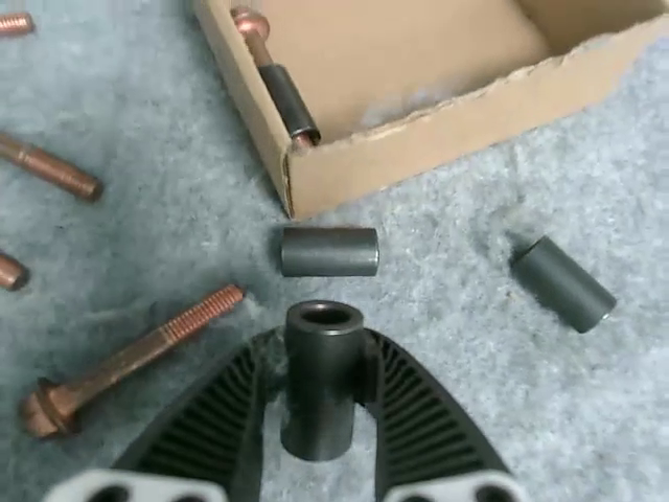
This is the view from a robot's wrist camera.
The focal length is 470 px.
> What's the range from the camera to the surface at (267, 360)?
Approximately 0.110 metres.
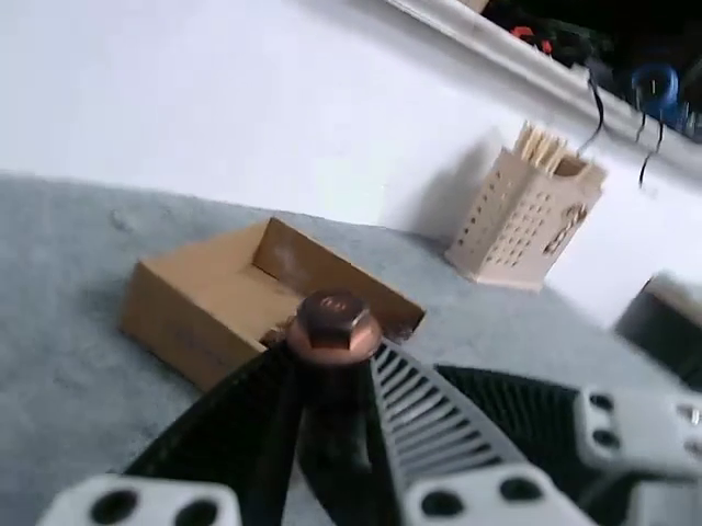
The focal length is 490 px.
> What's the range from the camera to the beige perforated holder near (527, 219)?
Approximately 0.593 metres.
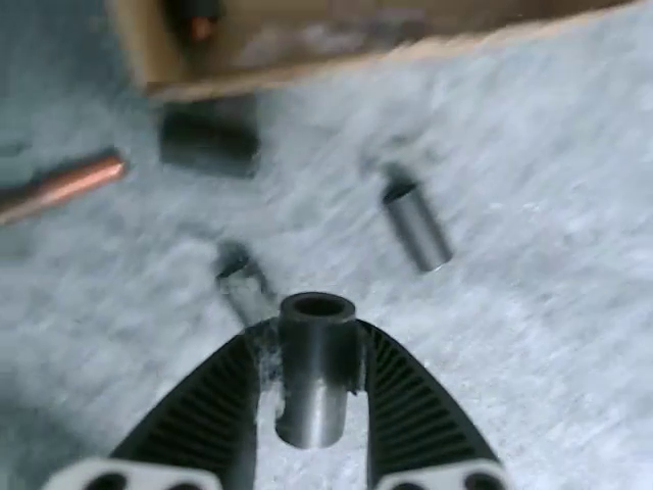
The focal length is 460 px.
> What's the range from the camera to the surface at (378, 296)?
Approximately 0.201 metres.
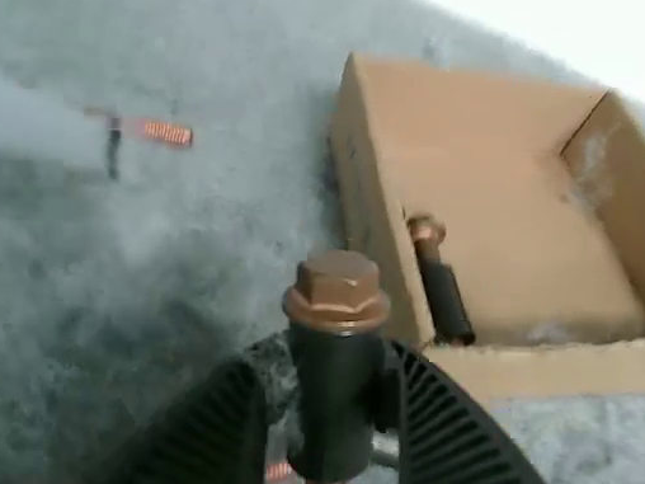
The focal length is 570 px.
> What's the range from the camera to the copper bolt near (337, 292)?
Approximately 0.106 metres.
